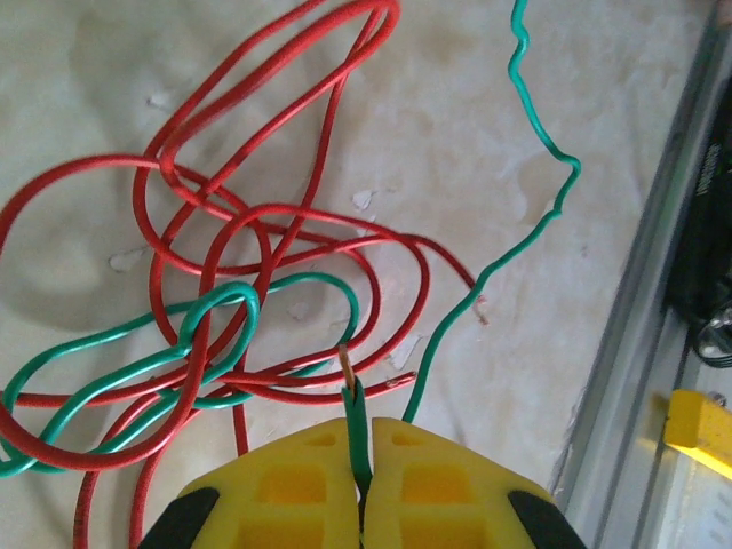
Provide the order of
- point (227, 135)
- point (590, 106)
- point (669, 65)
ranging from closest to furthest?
point (227, 135) < point (590, 106) < point (669, 65)

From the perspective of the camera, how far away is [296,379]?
5.29 inches

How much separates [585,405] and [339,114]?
17.5cm

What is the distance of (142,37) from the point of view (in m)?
0.136

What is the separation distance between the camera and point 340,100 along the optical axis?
16.7 centimetres

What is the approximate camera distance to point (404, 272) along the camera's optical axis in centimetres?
17.3

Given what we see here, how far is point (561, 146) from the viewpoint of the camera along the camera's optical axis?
0.735 ft

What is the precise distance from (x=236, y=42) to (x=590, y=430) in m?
0.226

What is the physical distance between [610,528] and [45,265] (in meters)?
0.259

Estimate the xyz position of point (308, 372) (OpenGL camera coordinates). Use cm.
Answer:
(-1.6, -3.1, -14.6)

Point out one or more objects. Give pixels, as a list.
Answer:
- green wire (358, 400)

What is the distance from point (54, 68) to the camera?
12.4 cm

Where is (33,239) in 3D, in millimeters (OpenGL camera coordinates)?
(-86, 10, -118)

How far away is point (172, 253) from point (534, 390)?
0.527 feet

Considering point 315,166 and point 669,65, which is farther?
point 669,65

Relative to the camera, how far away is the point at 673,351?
255 millimetres

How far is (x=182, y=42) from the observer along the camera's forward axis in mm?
142

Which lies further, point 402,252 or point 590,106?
point 590,106
